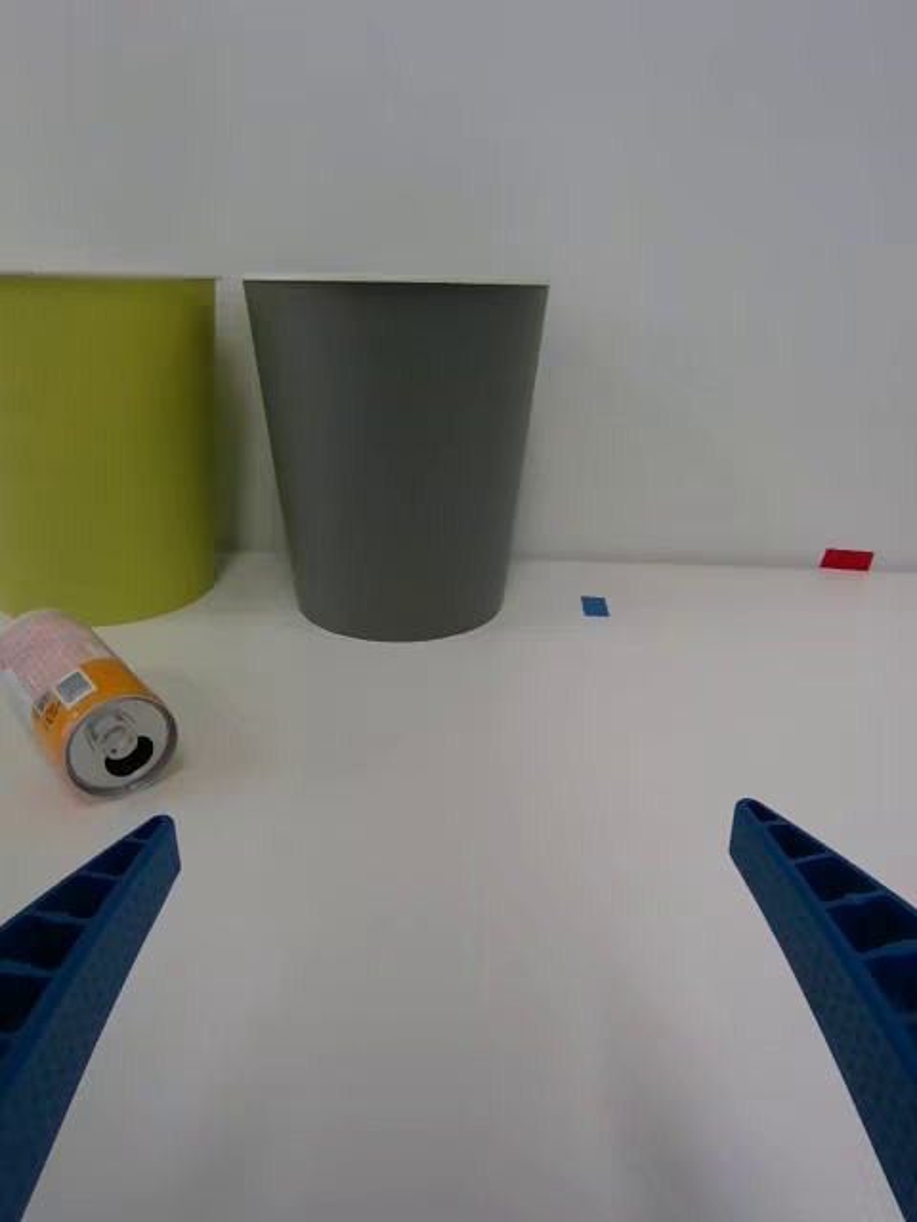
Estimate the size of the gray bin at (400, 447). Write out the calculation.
Physical size ≈ 22.6 cm
Edges: (389, 640), (396, 281)
Size in pixels = √((396 − 389)² + (640 − 281)²) = 359 px
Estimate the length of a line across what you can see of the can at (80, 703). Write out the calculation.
Physical size ≈ 5.4 cm
Edges: (40, 744), (124, 660)
Size in pixels = √((124 − 40)² + (744 − 660)²) = 119 px
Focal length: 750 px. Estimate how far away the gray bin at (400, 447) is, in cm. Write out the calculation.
Distance from the camera = focal length × physical size ÷ size in pixels = 750 × 22.6 ÷ 359 = 47.2 cm
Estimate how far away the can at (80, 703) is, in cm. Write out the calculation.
Distance from the camera = focal length × physical size ÷ size in pixels = 750 × 5.4 ÷ 119 = 34.0 cm
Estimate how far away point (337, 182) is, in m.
0.548
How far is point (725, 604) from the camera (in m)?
0.587
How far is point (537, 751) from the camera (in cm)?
39.6
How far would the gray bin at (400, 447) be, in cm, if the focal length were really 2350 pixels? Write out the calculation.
Distance from the camera = focal length × physical size ÷ size in pixels = 2350 × 22.6 ÷ 359 = 147.9 cm
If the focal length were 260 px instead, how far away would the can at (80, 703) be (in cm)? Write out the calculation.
Distance from the camera = focal length × physical size ÷ size in pixels = 260 × 5.4 ÷ 119 = 11.8 cm
